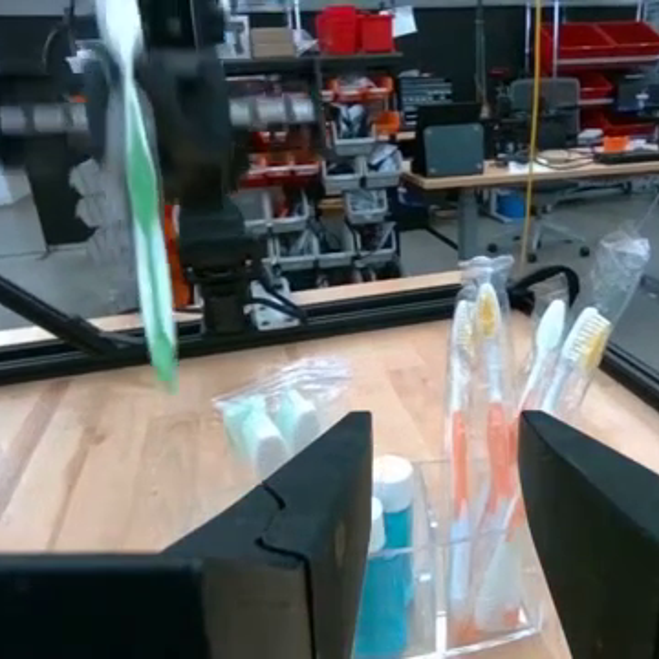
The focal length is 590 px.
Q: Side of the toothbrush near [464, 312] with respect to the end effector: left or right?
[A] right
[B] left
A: [A] right
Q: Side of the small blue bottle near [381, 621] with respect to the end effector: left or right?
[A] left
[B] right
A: [A] left
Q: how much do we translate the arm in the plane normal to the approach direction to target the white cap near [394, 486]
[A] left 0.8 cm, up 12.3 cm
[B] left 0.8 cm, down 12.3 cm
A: [B] left 0.8 cm, down 12.3 cm
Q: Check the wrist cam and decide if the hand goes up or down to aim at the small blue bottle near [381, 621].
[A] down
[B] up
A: [A] down
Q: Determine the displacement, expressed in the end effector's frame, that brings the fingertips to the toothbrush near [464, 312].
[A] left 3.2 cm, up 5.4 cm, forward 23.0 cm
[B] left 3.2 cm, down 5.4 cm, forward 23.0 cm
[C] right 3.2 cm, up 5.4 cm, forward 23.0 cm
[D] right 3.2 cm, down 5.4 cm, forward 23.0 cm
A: [D] right 3.2 cm, down 5.4 cm, forward 23.0 cm
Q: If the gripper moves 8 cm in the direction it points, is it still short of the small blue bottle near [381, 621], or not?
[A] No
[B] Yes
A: [B] Yes
